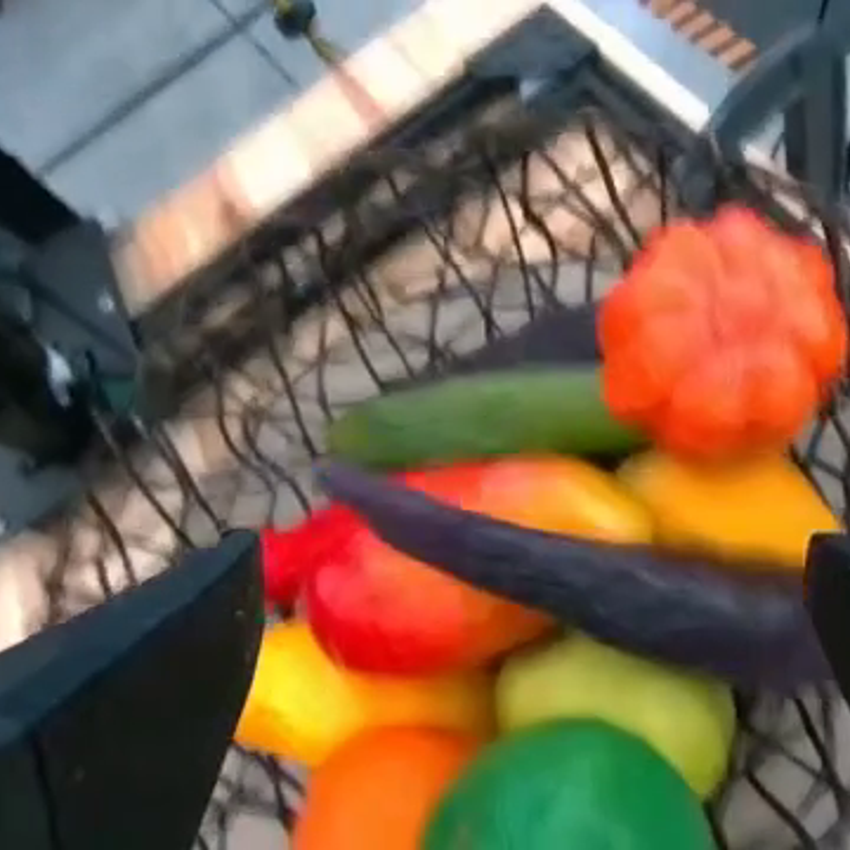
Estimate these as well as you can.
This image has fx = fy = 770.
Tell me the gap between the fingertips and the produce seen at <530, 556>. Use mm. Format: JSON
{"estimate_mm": 105}
